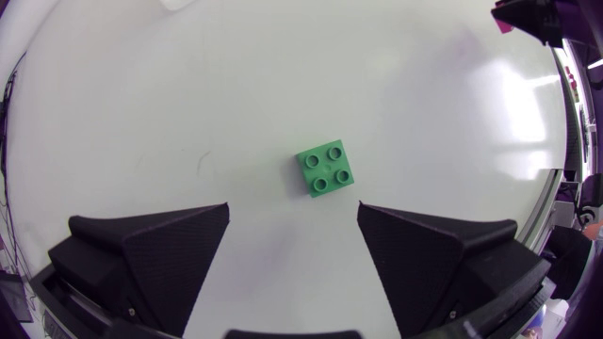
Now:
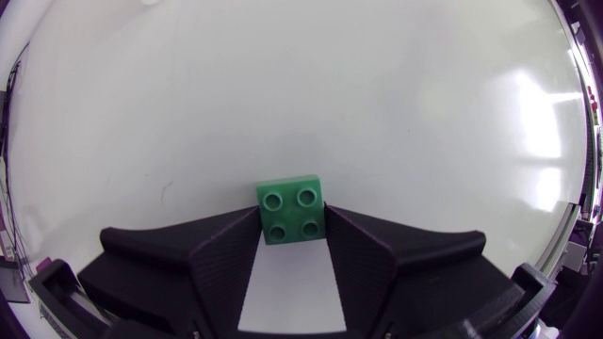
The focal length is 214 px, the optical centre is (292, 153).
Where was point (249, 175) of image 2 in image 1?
[274, 139]
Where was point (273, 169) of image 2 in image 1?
[293, 133]
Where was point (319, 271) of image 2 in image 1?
[335, 216]
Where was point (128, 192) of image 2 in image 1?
[160, 169]
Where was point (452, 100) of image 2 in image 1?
[421, 78]
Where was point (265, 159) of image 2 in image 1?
[286, 126]
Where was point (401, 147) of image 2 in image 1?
[385, 112]
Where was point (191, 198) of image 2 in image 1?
[225, 163]
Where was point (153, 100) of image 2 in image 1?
[186, 87]
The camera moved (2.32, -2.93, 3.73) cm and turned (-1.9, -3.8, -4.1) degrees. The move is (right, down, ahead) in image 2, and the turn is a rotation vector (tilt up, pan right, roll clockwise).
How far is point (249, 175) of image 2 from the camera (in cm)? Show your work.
Match in image 1: (274, 139)
Lens distortion: small
With the camera's turn undone = (274, 139) rotated by (1.9, 3.8, 4.1) degrees = (289, 131)
Shift in y = 131 − 175 = -44 px
Pixels from centre = 131 − 153 = -22 px
Depth = (focal length × move down − pixels from centre × move ahead) ÷ shift = (214 × (-2.93) − (-22) × 3.73) ÷ (-44) = (-627.02 − (-82.06)) ÷ (-44) = -544.96 ÷ (-44) = 12.4 cm
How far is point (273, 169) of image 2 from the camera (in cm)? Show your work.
Match in image 1: (293, 133)
Lens distortion: small
With the camera's turn undone = (293, 133) rotated by (1.9, 3.8, 4.1) degrees = (309, 126)
Shift in y = 126 − 169 = -43 px
Pixels from centre = 126 − 153 = -27 px
Depth = (focal length × move down − pixels from centre × move ahead) ÷ shift = (214 × (-2.93) − (-27) × 3.73) ÷ (-43) = (-627.02 − (-100.71)) ÷ (-43) = -526.31 ÷ (-43) = 12.2 cm
